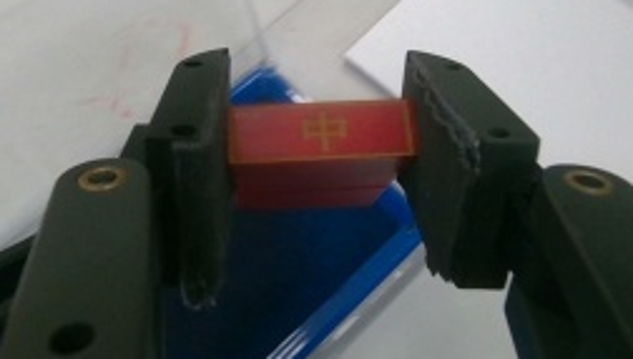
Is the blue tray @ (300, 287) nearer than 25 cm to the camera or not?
yes
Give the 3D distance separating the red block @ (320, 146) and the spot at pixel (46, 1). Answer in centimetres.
17.3 cm
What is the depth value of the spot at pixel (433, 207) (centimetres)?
9.8 cm
